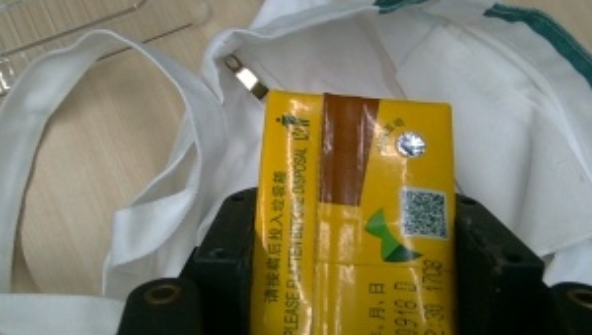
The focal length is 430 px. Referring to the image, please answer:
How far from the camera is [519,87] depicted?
23.5 cm

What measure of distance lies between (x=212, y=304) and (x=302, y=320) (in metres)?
0.02

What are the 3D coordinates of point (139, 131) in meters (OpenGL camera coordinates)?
(-0.091, 0.021, -0.253)

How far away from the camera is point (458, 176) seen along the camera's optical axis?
0.25 m

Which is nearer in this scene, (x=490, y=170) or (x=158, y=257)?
(x=158, y=257)

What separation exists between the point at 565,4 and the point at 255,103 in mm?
232

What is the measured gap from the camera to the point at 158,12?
272 millimetres

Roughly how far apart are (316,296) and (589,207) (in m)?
0.18

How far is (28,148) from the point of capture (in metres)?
0.24

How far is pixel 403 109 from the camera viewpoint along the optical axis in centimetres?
8.5

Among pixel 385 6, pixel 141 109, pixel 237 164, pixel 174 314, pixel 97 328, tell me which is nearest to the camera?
pixel 174 314

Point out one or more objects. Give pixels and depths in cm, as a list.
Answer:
- bag [521,131]: 23.3 cm
- carton [356,257]: 7.9 cm
- tray [36,20]: 26.4 cm

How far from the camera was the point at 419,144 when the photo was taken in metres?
0.08

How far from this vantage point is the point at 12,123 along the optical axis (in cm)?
23.3

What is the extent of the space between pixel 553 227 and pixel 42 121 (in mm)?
275

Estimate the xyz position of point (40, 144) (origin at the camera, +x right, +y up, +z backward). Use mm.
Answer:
(-144, 13, -245)

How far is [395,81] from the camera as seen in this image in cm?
25.9

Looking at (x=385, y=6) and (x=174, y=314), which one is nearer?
(x=174, y=314)
